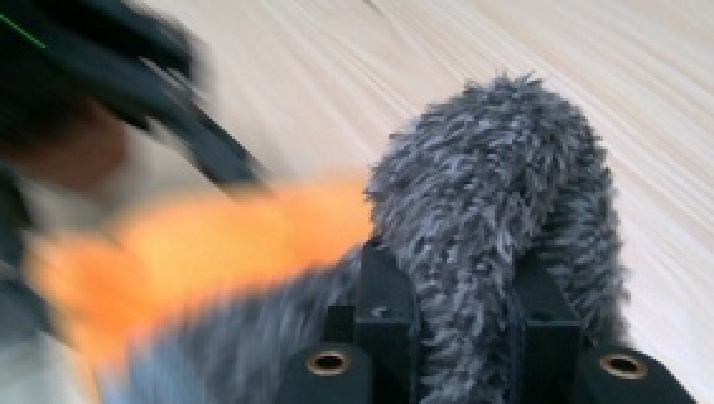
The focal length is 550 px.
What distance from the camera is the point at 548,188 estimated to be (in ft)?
0.292

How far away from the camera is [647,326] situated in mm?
215

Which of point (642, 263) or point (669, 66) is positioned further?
point (669, 66)

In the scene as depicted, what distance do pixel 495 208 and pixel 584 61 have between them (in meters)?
0.292

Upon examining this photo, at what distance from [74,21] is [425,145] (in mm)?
148

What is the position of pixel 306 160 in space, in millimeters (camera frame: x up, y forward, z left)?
(23, 319, 28)

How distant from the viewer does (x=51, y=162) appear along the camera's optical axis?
0.220m

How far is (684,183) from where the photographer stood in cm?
26.0

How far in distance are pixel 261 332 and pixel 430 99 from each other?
263mm

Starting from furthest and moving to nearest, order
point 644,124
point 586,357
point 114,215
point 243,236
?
point 114,215 → point 644,124 → point 243,236 → point 586,357

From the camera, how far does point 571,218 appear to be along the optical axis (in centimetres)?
9.2

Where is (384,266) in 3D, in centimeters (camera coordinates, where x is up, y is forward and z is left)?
(-1.0, 8.8, -0.5)

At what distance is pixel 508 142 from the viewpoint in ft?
0.291

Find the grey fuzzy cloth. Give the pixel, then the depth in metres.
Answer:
(498, 223), 0.083 metres

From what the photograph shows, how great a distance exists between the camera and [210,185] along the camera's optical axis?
0.317 m

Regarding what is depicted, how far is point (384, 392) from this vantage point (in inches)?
2.87

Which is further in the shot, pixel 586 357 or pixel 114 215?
pixel 114 215

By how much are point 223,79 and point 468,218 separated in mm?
335
